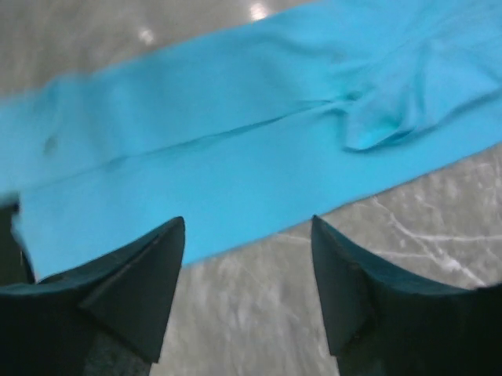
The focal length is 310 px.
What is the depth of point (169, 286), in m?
0.125
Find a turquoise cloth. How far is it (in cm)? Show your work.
Position in the image: (248, 129)
Edge pixels: (229, 29), (288, 226)
Size in pixels = sqrt((288 - 229)^2 + (226 - 29)^2) = 206 px
True size: about 21.0 cm
Depth = focal length * true size / size in pixels = 310 * 21.0 / 206 = 31.6 cm
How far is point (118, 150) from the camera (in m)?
0.317
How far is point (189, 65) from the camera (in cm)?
31.6
